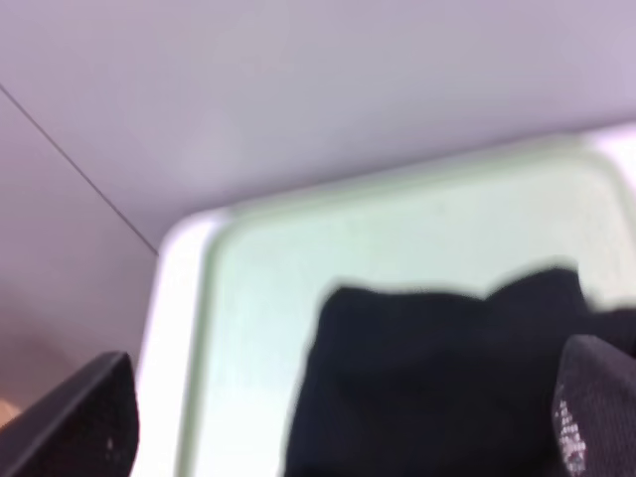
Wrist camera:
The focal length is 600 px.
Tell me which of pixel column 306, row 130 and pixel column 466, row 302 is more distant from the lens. pixel column 306, row 130
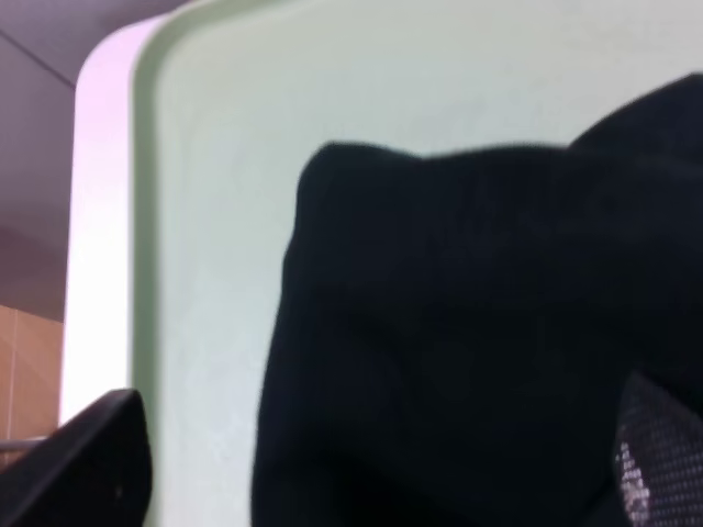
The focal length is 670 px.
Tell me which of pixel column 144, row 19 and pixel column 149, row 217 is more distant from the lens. pixel column 144, row 19
